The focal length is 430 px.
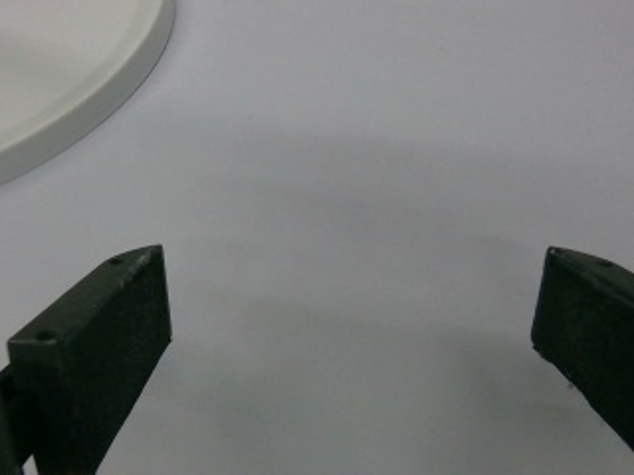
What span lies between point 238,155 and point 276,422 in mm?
88

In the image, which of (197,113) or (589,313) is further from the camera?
(197,113)

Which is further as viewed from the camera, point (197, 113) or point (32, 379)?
point (197, 113)

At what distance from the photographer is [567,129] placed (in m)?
0.15

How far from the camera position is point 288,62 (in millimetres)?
174

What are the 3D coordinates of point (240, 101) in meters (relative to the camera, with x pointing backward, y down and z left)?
(-0.163, -0.051, 0.029)

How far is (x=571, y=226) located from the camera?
0.436 ft

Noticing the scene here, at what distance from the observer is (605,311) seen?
0.07 m

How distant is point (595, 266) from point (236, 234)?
0.09m

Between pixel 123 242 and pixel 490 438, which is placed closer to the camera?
pixel 490 438

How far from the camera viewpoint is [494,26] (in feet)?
0.61

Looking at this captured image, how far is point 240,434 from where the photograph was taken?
104 mm

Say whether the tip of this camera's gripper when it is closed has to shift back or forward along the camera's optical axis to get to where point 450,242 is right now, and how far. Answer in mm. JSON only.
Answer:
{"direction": "forward", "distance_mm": 18}

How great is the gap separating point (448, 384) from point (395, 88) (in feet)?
0.36

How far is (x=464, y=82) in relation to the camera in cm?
16.7

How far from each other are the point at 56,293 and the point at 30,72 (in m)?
0.10

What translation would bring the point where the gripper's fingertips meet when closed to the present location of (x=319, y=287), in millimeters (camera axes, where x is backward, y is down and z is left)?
(-11, 8, 7)

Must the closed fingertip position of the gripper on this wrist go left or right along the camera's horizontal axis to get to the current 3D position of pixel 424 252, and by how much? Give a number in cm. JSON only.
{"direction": "right", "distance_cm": 2.5}

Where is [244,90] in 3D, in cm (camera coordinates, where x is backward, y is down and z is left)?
(-16.6, -5.7, 2.8)

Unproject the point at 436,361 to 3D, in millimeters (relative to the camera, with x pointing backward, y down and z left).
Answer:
(-112, 32, -31)

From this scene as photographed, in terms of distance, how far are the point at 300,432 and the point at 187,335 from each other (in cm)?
3.9

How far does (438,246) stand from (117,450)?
0.331 feet

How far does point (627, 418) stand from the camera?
6.7cm

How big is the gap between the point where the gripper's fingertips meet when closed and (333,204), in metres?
0.03

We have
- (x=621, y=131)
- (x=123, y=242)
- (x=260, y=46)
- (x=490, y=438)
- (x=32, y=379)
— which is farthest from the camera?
(x=260, y=46)

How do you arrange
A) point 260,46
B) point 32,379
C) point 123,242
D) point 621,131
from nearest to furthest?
1. point 32,379
2. point 123,242
3. point 621,131
4. point 260,46

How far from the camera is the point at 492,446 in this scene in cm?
10.2
